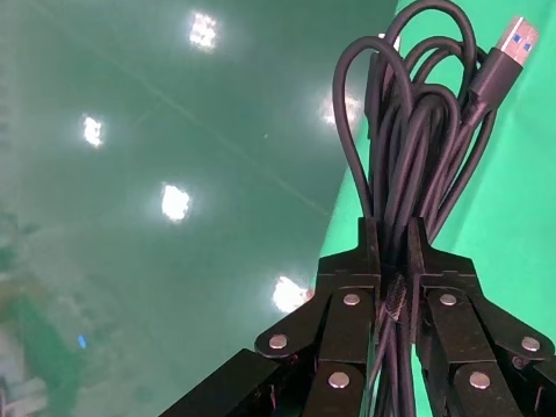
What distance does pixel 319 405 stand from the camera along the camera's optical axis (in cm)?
8.6

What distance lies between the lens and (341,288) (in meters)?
0.123

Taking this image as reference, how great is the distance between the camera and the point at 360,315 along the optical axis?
0.110m

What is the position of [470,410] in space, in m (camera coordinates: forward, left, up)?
(0.080, -0.033, -0.034)

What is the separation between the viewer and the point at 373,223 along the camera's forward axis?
155 mm

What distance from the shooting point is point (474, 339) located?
0.321 ft

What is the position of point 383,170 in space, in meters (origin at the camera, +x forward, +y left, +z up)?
(0.158, -0.035, 0.012)

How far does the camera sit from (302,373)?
105 mm

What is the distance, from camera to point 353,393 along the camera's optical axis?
0.087 m

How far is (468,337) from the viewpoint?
98 millimetres

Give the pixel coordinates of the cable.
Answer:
(417,138)
